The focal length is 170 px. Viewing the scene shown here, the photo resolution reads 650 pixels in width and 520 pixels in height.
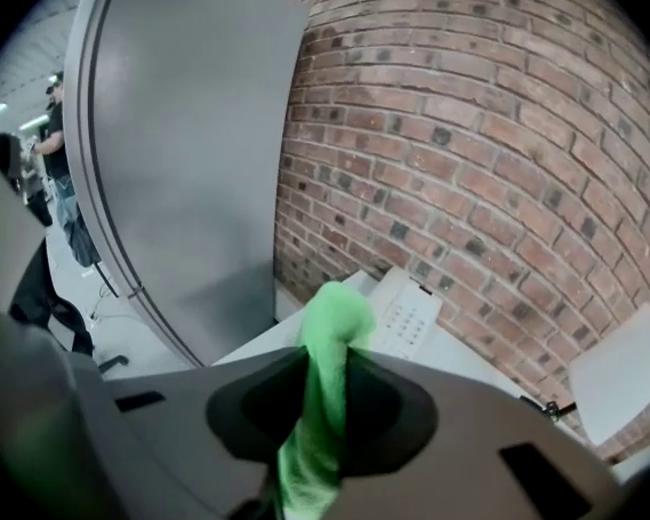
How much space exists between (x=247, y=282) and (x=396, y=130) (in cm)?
74.6

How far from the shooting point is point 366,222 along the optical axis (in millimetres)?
467

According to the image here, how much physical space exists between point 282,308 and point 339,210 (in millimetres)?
668

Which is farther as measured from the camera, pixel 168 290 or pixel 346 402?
pixel 168 290

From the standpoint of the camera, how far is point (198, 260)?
18.84 inches

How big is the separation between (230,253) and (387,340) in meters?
0.56

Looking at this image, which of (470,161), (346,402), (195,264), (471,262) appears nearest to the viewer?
(346,402)

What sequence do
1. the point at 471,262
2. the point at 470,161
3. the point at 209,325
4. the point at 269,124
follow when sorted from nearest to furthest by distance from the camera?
the point at 470,161
the point at 471,262
the point at 269,124
the point at 209,325

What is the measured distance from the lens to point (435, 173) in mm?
306

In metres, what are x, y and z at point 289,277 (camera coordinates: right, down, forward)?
(-0.177, 0.085, 0.847)

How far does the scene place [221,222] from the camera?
480 millimetres

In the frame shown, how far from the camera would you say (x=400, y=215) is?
395 millimetres

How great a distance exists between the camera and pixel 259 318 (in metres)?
0.93

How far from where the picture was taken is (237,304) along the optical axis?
0.73 meters

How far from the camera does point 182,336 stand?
0.55 metres

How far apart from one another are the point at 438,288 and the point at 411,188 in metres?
0.26

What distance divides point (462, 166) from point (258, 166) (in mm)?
528

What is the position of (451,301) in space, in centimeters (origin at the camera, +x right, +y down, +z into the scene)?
(32.0, 10.4, 37.1)

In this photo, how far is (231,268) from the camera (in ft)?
1.98

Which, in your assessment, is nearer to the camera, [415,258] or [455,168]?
[455,168]

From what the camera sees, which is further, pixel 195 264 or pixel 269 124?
pixel 195 264

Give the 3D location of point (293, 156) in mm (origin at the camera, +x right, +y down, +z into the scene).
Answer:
(-115, -370, 556)

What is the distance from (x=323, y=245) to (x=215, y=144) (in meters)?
0.45
